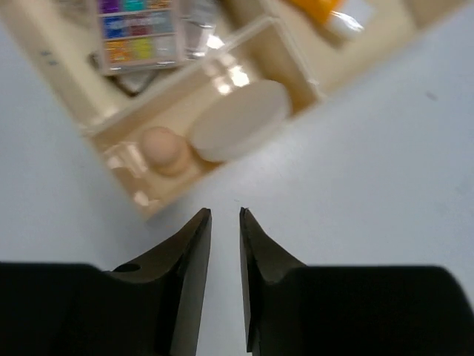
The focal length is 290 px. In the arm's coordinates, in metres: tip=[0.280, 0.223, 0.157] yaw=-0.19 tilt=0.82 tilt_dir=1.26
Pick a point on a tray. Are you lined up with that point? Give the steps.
Tray: pixel (264, 38)
Spot straight below the gripper: (213, 188)
Error right in the picture ≈ 0.040 m
Error up in the picture ≈ 0.128 m
Picture right, in the arm's axes = (cos(yaw), sin(yaw)) = (cos(-0.19), sin(-0.19)) = (0.982, -0.189)
Picture up, in the arm's axes = (-sin(yaw), cos(yaw)) = (0.189, 0.982)
Move = error right × picture right + error up × picture up = 0.040 × (0.982, -0.189) + 0.128 × (0.189, 0.982) = (0.063, 0.118) m
Goal = tip + move = (0.280, 0.223) + (0.063, 0.118) = (0.343, 0.341) m
Distance to move = √(0.063² + 0.118²) = 0.134 m
Lined up (within 0.02 m)? 0.134 ≥ 0.02, so no
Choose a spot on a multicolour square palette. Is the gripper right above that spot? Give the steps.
Multicolour square palette: pixel (141, 33)
Spot straight below the gripper: (213, 188)
Error right in the picture ≈ -0.061 m
Error up in the picture ≈ 0.132 m
Picture right, in the arm's axes = (cos(yaw), sin(yaw)) = (cos(-0.19), sin(-0.19)) = (0.982, -0.189)
Picture up, in the arm's axes = (-sin(yaw), cos(yaw)) = (0.189, 0.982)
Move = error right × picture right + error up × picture up = -0.061 × (0.982, -0.189) + 0.132 × (0.189, 0.982) = (-0.035, 0.141) m
Goal = tip + move = (0.280, 0.223) + (-0.035, 0.141) = (0.245, 0.364) m
Distance to move = √((-0.035)² + 0.141²) = 0.145 m
Lined up (within 0.02 m)? 0.145 ≥ 0.02, so no
